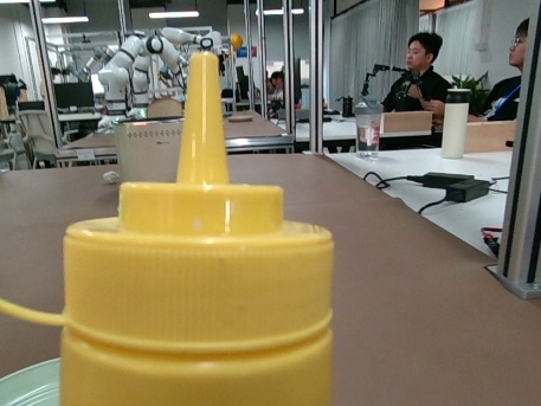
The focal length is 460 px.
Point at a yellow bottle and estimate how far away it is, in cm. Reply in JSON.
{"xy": [195, 358], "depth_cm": 7.9}
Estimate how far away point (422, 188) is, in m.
1.09
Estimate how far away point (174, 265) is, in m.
0.08
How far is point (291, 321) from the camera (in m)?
0.09
